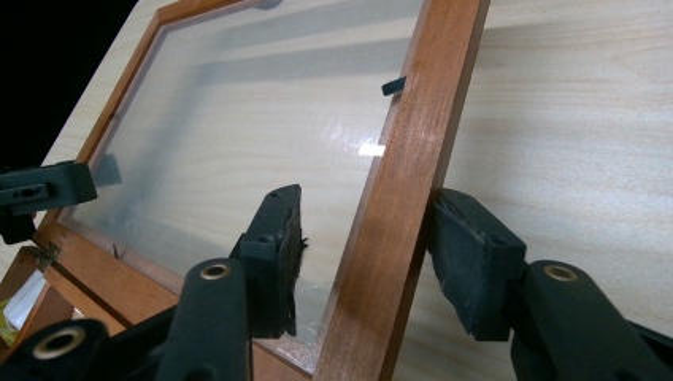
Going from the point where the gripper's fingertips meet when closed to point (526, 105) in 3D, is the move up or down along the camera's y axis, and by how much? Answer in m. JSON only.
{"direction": "up", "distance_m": 0.041}

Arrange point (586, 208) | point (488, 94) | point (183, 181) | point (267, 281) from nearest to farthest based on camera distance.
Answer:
point (267, 281)
point (586, 208)
point (488, 94)
point (183, 181)

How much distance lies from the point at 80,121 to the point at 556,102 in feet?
1.602

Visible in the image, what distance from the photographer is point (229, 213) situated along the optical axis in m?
0.203

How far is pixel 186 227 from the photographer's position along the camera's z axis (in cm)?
21.5

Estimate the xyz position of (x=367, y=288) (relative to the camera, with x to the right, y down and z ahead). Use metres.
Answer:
(0.007, 0.023, 0.082)

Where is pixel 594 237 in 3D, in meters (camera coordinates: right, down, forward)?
(0.084, 0.015, 0.111)

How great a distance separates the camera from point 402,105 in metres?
0.095

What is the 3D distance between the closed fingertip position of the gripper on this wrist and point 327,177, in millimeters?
66

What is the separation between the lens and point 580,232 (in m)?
0.114

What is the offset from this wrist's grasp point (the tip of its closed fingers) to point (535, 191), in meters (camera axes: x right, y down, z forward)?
(0.064, -0.006, 0.013)

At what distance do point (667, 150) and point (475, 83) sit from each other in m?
0.072

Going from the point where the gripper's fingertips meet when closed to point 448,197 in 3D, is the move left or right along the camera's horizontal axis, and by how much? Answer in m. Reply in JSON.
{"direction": "right", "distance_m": 0.019}

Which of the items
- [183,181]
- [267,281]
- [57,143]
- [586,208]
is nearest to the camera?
[267,281]

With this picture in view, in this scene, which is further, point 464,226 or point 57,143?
point 57,143

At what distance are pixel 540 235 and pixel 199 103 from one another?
9.62 inches

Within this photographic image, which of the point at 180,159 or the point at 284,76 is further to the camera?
the point at 180,159

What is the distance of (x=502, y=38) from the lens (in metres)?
0.158

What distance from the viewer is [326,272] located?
150mm

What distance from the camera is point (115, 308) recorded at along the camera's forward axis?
0.141 m

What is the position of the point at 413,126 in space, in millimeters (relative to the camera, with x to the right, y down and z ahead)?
(20, -17, 91)

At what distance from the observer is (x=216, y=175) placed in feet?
0.732

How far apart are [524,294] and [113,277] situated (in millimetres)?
171

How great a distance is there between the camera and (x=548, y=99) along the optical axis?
0.446 feet

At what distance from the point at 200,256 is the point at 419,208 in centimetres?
15.3

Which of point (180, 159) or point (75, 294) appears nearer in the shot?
point (75, 294)

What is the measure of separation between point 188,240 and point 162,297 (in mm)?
87
